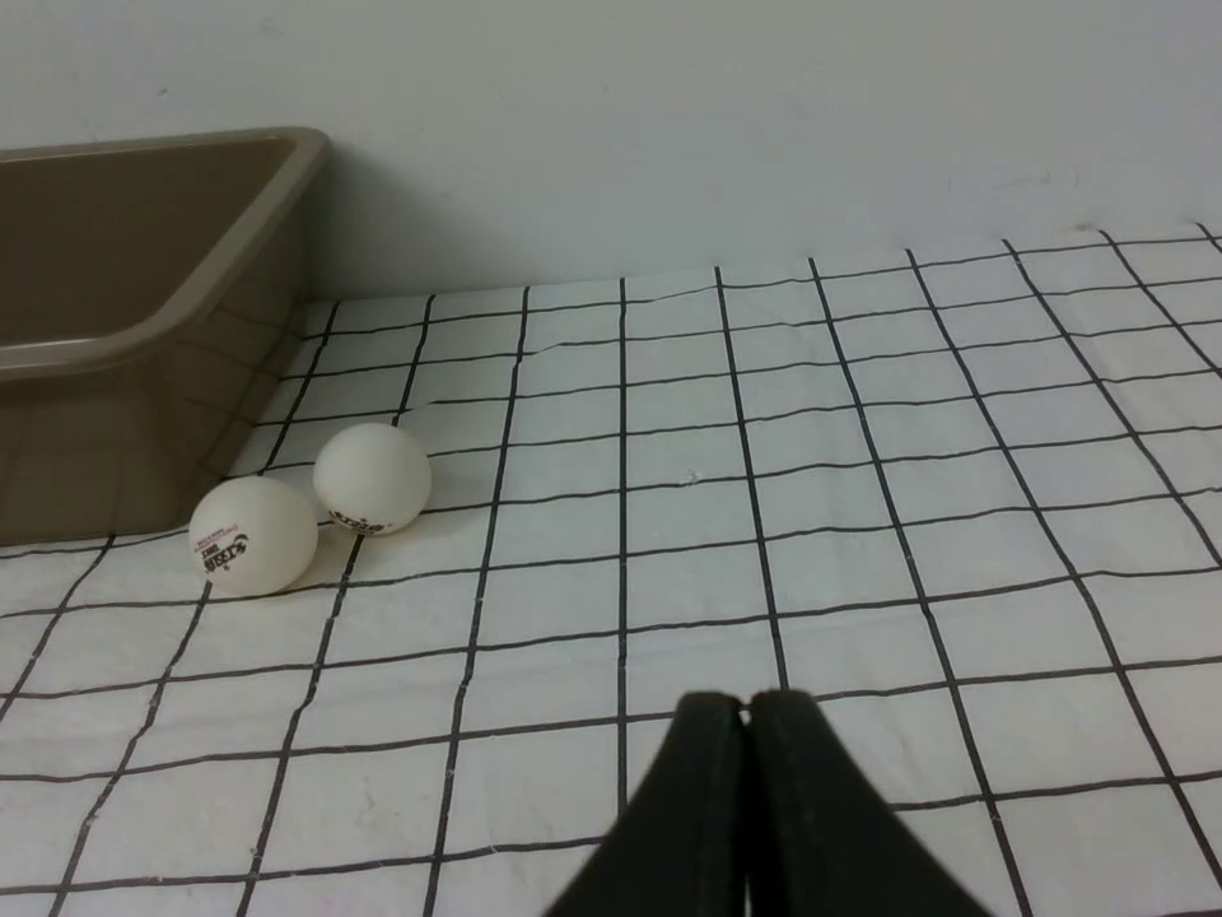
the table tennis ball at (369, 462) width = 3.9 cm
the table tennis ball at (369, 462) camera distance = 40.1 cm
